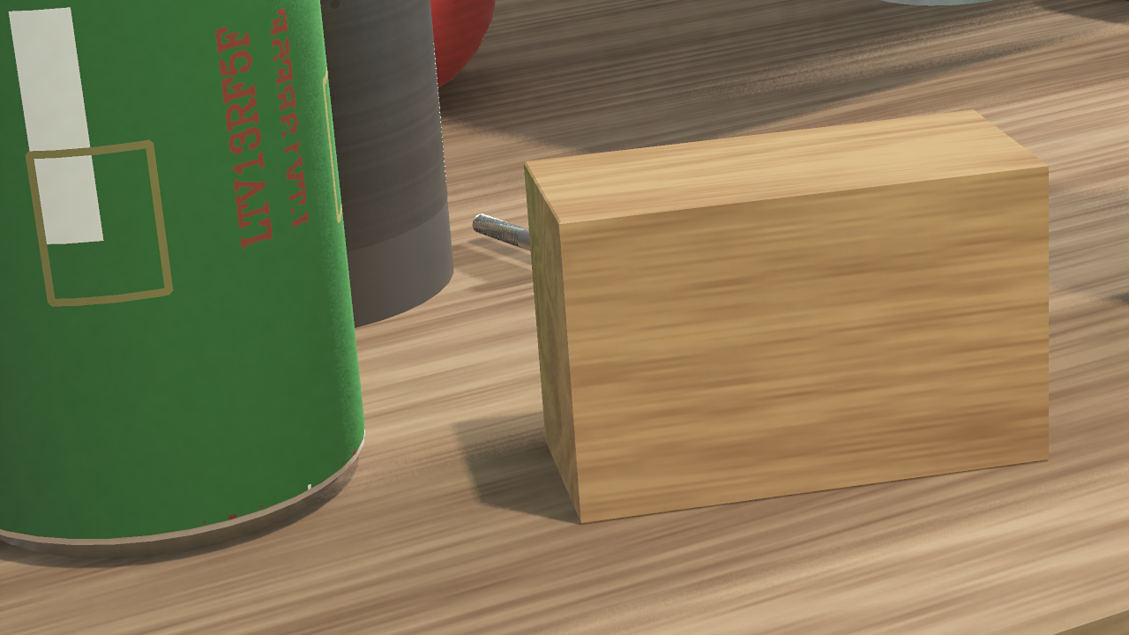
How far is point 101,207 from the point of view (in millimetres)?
332

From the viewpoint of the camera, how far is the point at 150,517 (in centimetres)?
34.8

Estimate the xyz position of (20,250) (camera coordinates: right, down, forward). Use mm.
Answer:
(-76, -9, 335)

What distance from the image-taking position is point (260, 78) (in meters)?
0.339

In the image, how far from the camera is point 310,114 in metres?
0.351

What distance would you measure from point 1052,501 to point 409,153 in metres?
0.146

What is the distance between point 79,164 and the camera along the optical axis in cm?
33.0

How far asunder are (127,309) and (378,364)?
0.296 feet

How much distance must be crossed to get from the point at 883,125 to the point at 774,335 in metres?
0.044

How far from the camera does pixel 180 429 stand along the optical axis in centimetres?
34.5

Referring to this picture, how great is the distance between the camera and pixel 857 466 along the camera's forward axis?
1.177ft

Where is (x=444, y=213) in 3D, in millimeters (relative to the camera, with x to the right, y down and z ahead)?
(-23, -20, 459)

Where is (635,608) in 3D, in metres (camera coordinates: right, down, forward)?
(0.010, 0.040, 0.328)

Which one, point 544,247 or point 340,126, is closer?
point 544,247

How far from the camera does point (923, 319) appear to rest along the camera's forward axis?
353 mm

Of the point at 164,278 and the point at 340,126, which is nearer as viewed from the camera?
the point at 164,278

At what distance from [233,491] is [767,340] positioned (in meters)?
0.081

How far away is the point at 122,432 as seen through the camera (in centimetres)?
34.4

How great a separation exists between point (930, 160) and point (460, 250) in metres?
0.147

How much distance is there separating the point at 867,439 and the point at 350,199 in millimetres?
120
